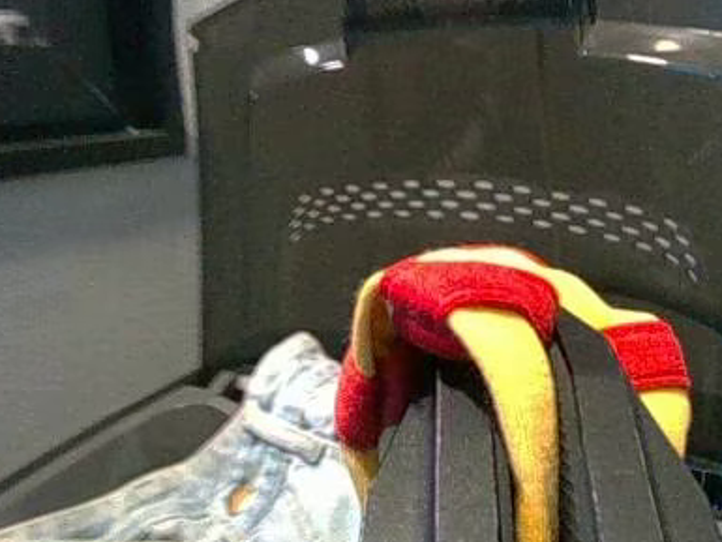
(1) Let me know the depth of the lid seen at column 574, row 165. (in cm) Number only.
Solution: 40.4
(2) Not the pixel distance, the real one: how far is the spot at pixel column 597, row 481 from the lid seen at column 574, row 165, in cm? Number only.
Solution: 35.5
(3) I wonder if the spot at pixel column 310, row 165 is further away from the camera than the cloth seen at column 471, row 306.
Solution: Yep
(4) For this photo, is the spot at pixel column 692, row 62 or the spot at pixel column 130, row 180 closer to the camera?
Solution: spot at pixel column 692, row 62
